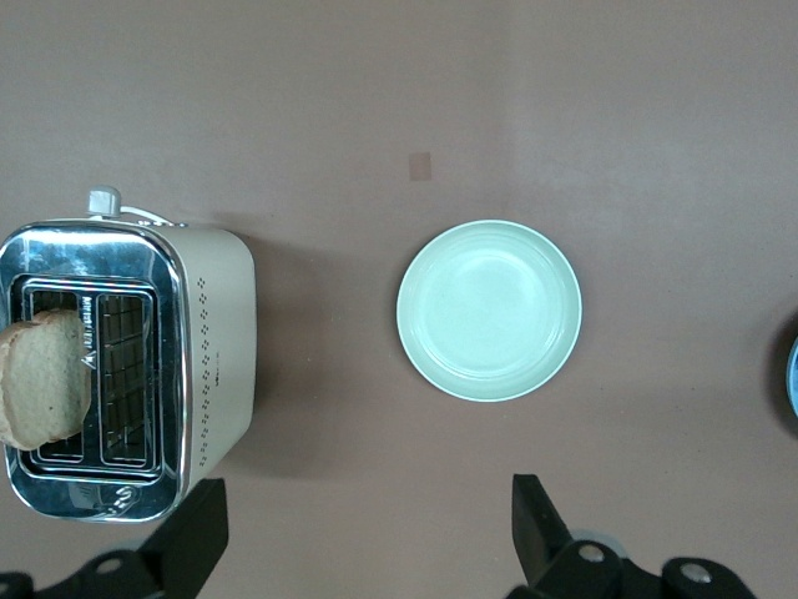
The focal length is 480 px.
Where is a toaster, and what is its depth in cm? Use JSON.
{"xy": [158, 290], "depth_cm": 36.6}
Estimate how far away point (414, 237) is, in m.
0.537
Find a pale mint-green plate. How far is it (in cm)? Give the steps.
Pixel: (489, 306)
Endpoints: (424, 375), (554, 245)
Apparent span = √((554 - 424)² + (375 - 245)²) = 184 px
Physical span ≈ 20.0 cm
Distance = focal length × physical span / apparent span = 480 × 20.0 / 184 = 52.2 cm
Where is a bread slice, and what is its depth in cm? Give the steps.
Pixel: (45, 393)
Endpoints: (45, 311), (45, 442)
Apparent span = 442 - 311 = 131 px
Physical span ≈ 10.1 cm
Distance = focal length × physical span / apparent span = 480 × 10.1 / 131 = 37.0 cm
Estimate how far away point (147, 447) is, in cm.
38.9
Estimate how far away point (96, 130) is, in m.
0.532
